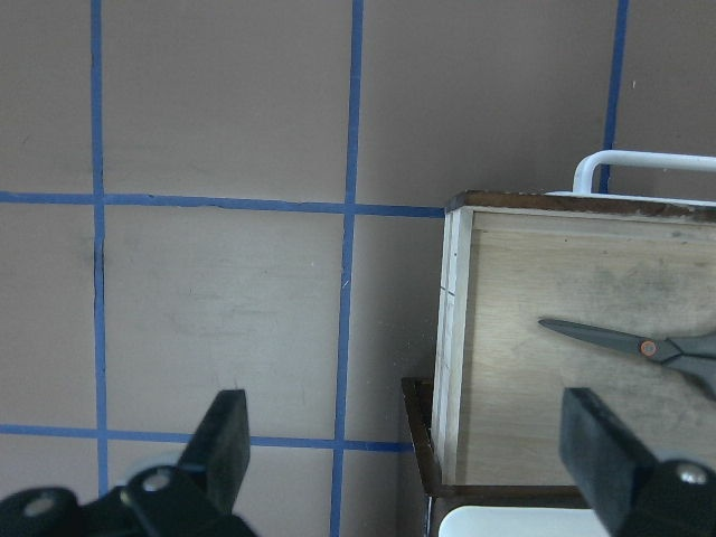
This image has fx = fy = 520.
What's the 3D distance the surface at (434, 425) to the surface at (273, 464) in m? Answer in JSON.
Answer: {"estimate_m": 0.223}
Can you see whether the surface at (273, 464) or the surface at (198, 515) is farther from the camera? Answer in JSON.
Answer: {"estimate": "surface at (273, 464)"}
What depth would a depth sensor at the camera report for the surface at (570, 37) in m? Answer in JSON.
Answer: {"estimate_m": 0.479}
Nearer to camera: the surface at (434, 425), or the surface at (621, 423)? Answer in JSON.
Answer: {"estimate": "surface at (621, 423)"}
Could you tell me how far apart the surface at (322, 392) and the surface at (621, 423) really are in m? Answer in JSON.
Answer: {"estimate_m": 0.419}
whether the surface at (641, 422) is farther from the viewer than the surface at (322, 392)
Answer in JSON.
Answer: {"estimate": false}
